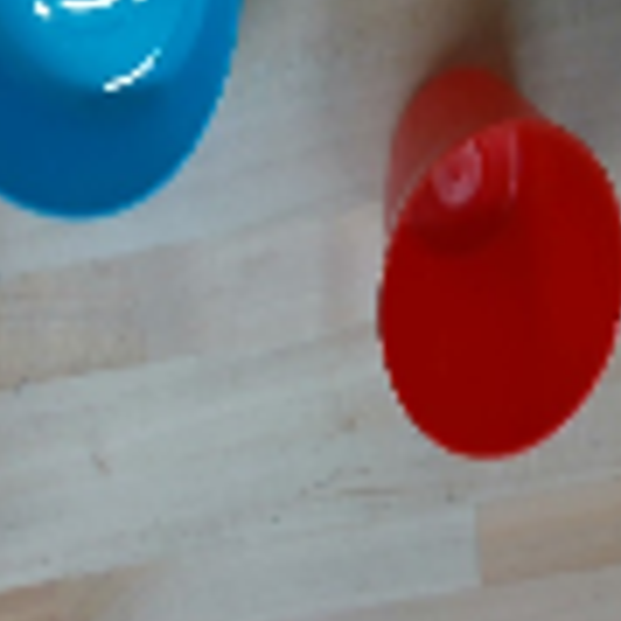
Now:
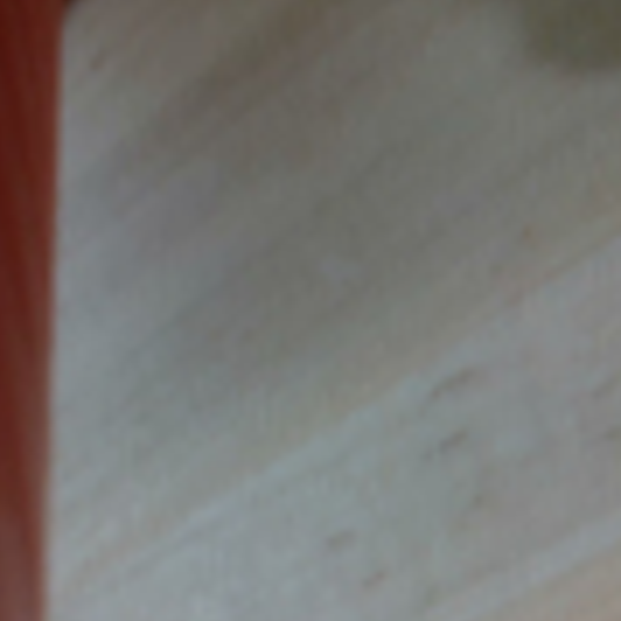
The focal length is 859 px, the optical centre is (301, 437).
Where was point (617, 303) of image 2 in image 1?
[611, 397]
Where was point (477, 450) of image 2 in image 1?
[563, 425]
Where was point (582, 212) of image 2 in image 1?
[609, 368]
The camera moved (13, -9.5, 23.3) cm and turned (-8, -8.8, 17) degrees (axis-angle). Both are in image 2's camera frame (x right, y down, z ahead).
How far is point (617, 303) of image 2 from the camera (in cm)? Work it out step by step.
In image 1: (611, 397)
Lens distortion: small, but non-square pixels can throw off triangulation
Estimated depth: about 10.1 cm
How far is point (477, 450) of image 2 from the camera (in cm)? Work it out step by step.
In image 1: (563, 425)
Lens distortion: small
Without the rotation = (563, 425) rotated by (8, 8.8, -17) degrees = (685, 198)
Disparity in y = 198 - 450 = -252 px
Pixels from centre = 198 - 437 = -239 px
Depth = (focal length * move down - pixels from centre * move ahead) / disparity = (859 * (-9.5) - (-239) * 23.3) / (-252) = (-8160.5 - (-5568.7)) / (-252) = -2591.8 / (-252) = 10.3 cm
